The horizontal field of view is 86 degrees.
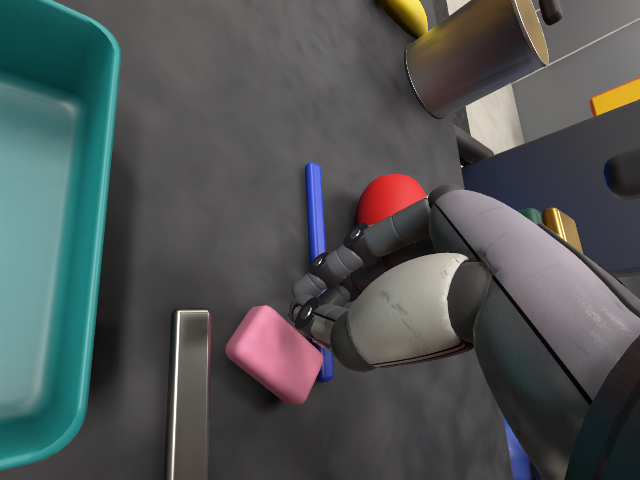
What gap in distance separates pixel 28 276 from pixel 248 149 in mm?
123

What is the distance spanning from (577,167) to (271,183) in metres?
2.362

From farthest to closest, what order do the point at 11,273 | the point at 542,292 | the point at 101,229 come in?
the point at 11,273 > the point at 101,229 > the point at 542,292

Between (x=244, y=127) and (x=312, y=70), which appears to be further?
(x=312, y=70)

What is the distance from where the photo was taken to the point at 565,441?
2.03 inches

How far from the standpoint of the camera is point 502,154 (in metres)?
2.303

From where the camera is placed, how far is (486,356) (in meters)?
0.066

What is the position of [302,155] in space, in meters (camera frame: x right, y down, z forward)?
(-0.012, -0.058, 0.235)

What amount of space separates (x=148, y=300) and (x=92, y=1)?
14.4 centimetres

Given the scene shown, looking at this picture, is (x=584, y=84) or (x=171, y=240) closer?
(x=171, y=240)

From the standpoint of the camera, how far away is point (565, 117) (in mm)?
3999

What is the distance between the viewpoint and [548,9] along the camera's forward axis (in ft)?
0.994

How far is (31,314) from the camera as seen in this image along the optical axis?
122 mm

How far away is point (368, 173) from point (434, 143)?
5.47 inches

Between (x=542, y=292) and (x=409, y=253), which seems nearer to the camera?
(x=542, y=292)

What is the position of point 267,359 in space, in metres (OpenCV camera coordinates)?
(-0.025, 0.057, 0.163)

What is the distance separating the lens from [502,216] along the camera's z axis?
0.285ft

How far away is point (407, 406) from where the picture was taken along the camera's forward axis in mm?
252

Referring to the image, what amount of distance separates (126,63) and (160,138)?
0.128 feet

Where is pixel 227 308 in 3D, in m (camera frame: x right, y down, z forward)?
(-0.047, 0.035, 0.175)

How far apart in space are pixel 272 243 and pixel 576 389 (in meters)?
0.166

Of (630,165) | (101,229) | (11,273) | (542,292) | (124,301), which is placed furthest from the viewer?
(630,165)

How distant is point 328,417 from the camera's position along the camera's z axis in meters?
0.202
